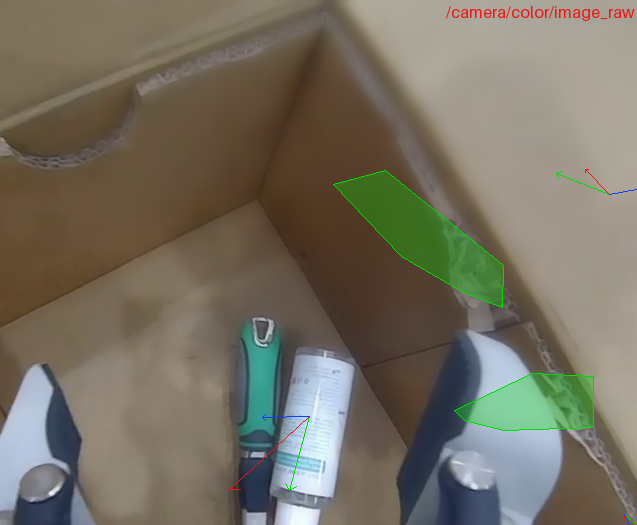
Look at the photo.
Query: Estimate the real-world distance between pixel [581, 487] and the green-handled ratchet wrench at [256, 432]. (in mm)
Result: 170
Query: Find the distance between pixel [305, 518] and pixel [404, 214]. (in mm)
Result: 180
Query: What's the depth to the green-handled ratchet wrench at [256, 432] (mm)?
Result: 265
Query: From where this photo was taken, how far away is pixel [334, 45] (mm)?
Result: 205
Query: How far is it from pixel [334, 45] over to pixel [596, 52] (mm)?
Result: 113
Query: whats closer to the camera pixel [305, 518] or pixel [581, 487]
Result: pixel [581, 487]
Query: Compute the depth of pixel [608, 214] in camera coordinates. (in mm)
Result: 196
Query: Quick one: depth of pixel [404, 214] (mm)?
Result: 212
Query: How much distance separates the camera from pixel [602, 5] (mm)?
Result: 216
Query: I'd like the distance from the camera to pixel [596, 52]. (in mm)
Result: 210
